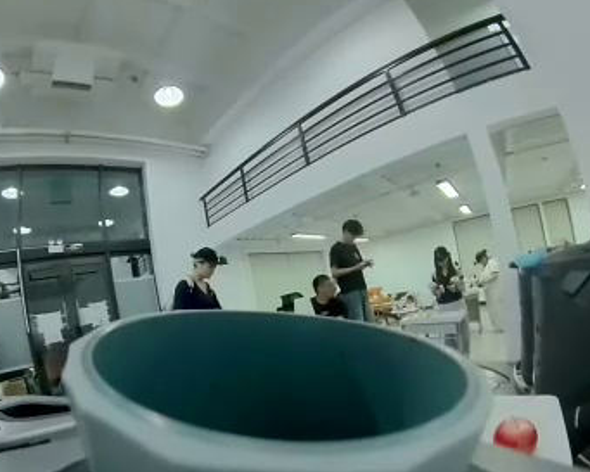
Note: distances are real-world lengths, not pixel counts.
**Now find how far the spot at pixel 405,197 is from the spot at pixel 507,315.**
288cm

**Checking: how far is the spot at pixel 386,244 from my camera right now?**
700cm

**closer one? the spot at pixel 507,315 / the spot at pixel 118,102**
the spot at pixel 507,315

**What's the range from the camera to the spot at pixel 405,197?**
464cm

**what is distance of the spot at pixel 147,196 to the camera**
522cm

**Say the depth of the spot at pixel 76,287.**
395cm

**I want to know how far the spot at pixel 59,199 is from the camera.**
416cm

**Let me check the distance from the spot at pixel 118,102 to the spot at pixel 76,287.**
382cm

